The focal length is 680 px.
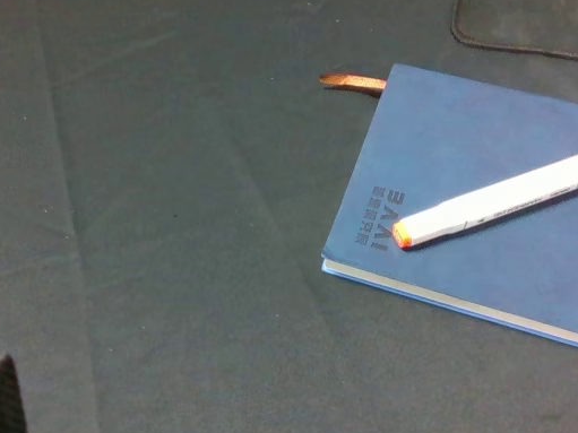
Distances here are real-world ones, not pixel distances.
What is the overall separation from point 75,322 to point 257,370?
0.105 m

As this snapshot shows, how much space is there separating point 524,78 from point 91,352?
12.90 inches

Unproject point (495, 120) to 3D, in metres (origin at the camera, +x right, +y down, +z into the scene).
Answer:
(0.127, -0.059, 0.426)

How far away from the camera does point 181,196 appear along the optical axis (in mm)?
422

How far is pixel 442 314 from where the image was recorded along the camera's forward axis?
0.375m

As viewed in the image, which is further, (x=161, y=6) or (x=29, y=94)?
(x=161, y=6)

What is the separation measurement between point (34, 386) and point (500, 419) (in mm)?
290

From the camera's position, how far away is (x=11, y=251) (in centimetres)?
40.3

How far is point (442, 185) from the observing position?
40.0 cm

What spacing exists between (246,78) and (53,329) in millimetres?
212

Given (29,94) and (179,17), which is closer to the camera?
(29,94)

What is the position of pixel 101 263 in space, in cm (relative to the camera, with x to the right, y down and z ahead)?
(-10.9, 2.8, 39.7)

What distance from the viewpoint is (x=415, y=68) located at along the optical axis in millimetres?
450

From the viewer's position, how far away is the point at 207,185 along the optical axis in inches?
16.76

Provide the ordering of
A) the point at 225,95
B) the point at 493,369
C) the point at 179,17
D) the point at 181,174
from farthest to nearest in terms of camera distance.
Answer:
the point at 179,17, the point at 225,95, the point at 181,174, the point at 493,369

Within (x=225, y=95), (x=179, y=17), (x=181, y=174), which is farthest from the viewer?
(x=179, y=17)

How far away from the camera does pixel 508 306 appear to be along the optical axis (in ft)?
1.198

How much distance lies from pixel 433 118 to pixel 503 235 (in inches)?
3.47

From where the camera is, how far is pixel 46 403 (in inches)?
3.92

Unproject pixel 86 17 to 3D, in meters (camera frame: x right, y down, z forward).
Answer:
(-0.151, -0.149, 0.516)

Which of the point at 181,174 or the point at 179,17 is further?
the point at 179,17

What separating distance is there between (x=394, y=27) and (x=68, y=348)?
0.314 metres

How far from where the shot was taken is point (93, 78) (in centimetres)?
48.0
